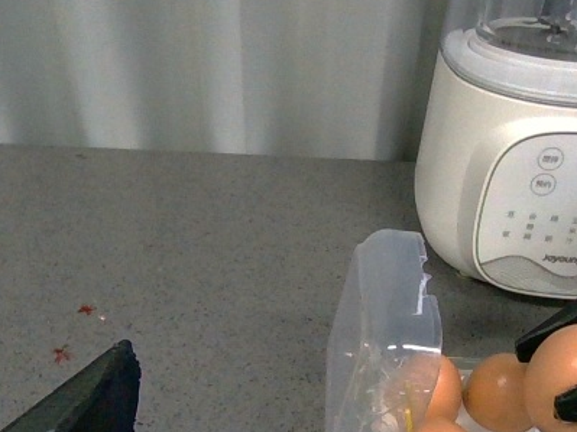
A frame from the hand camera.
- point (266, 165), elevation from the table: 0 cm
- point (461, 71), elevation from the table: 17 cm
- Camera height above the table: 28 cm
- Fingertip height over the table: 21 cm
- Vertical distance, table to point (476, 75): 17 cm
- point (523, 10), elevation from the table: 20 cm
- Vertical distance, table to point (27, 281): 0 cm
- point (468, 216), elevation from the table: 8 cm
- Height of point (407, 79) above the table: 10 cm
